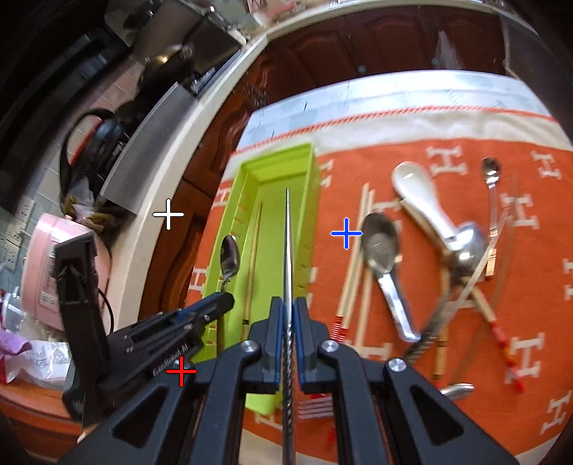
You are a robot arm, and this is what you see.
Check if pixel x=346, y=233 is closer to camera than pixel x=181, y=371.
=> nope
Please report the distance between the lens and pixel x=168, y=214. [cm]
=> 37.5
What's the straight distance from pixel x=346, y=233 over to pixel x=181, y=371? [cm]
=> 20.6
